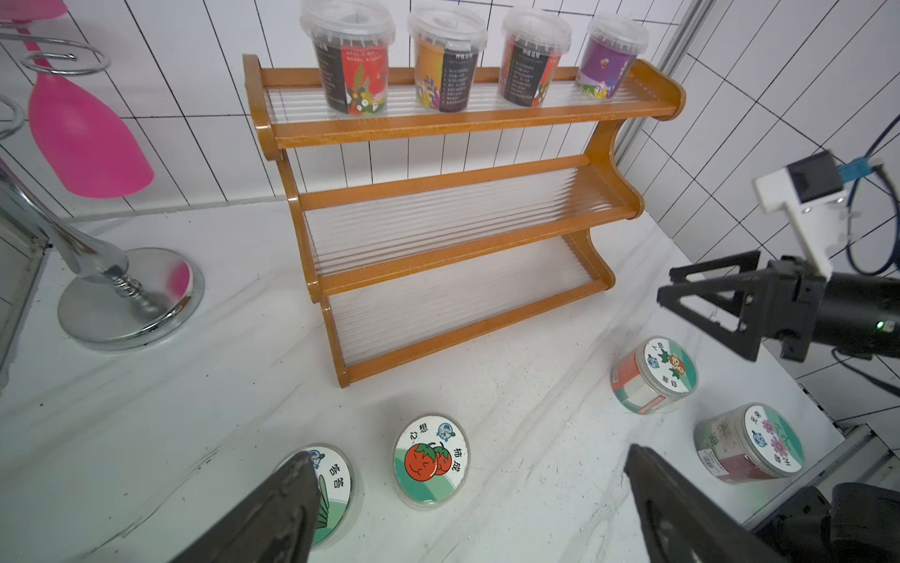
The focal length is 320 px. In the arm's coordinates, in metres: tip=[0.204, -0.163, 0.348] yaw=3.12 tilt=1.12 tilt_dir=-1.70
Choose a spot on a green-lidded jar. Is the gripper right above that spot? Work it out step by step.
Green-lidded jar: pixel (432, 444)
Going straight down, the gripper lands at: (406, 516)
Gap right in the image: about 0.016 m
Gap up in the image: about 0.053 m
Image right, in the arm's axes = (cos(yaw), sin(yaw)) = (cos(3.12), sin(3.12)) = (-1.000, 0.022)
Image up, in the arm's axes = (-sin(yaw), cos(yaw)) = (-0.022, -1.000)
Move = gap right * image right + gap up * image up = 0.016 * (-1.000, 0.022) + 0.053 * (-0.022, -1.000) = (-0.017, -0.053) m
Target = tip + move = (0.204, -0.163) + (-0.017, -0.053) = (0.187, -0.216) m
Length of the move = sqrt((-0.017)^2 + (-0.053)^2) = 0.056 m
Lined up (within 0.02 m)? 0.056 >= 0.02, so no
